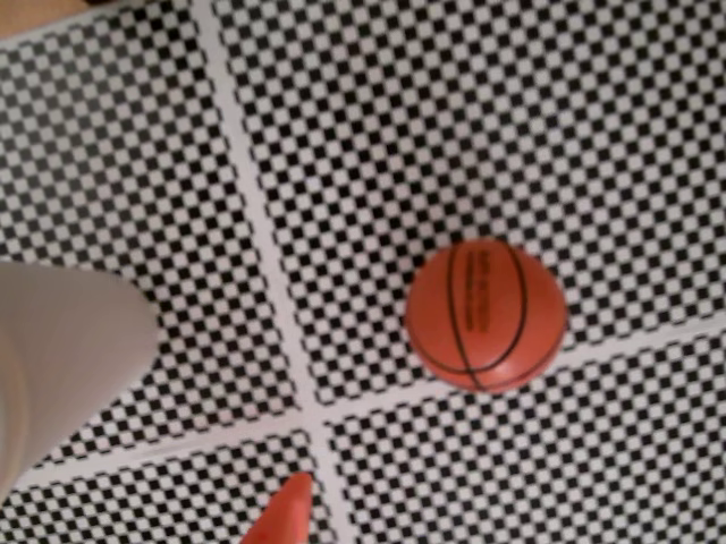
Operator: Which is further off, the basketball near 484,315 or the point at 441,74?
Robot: The point at 441,74
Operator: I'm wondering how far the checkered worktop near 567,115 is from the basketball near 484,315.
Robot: 10.1 cm
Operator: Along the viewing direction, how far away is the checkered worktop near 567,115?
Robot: 17.1 cm
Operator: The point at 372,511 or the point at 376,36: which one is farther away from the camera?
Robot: The point at 372,511
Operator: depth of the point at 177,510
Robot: 20.8 cm
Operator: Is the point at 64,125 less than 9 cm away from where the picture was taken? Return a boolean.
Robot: False
